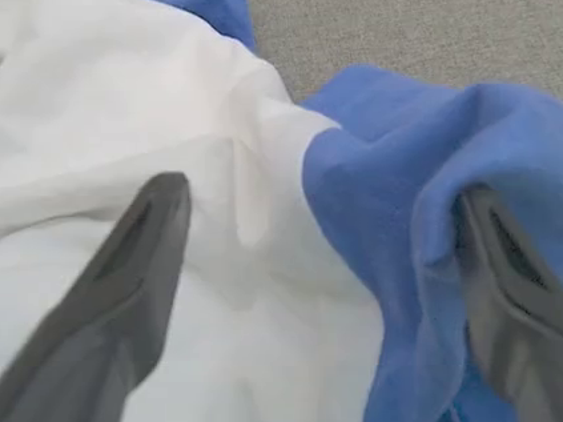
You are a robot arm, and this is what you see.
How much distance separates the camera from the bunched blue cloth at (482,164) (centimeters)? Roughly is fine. ~10 centimeters
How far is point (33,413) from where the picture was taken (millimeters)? ~70 millimeters
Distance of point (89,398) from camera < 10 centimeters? yes
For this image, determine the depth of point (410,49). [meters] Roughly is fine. ~0.25 meters
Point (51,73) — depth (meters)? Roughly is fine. ~0.20 meters
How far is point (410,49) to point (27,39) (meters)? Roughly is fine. ~0.14 meters
